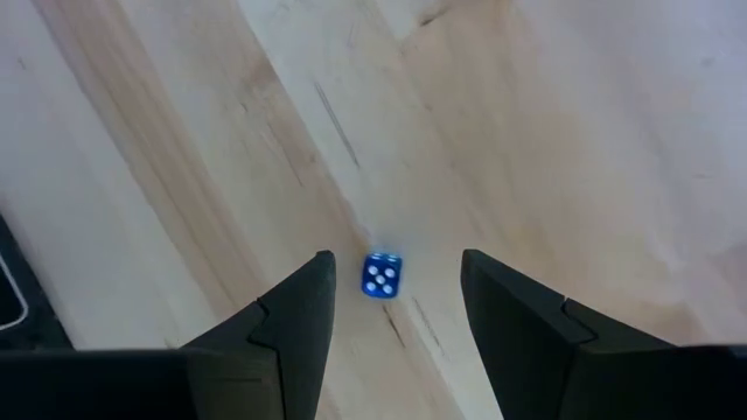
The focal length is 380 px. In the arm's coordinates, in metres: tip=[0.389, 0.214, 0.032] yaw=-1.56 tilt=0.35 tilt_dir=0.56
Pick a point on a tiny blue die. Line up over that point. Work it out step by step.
Tiny blue die: pixel (382, 277)
Where the gripper would land: (417, 251)
Offset right in the image: about -0.011 m
Offset up in the image: about -0.007 m
Image right, in the arm's axes = (cos(yaw), sin(yaw)) = (cos(-1.56), sin(-1.56)) = (0.011, -1.000)
Image up, in the arm's axes = (-sin(yaw), cos(yaw)) = (1.000, 0.011)
Move = offset right * image right + offset up * image up = -0.011 * (0.011, -1.000) + (-0.007) * (1.000, 0.011) = (-0.007, 0.011) m
Goal = tip + move = (0.389, 0.214) + (-0.007, 0.011) = (0.382, 0.225) m
Length of the move = sqrt((-0.007)^2 + 0.011^2) = 0.013 m
Lined up to begin with (within 0.02 m)? 0.013 < 0.02, so yes
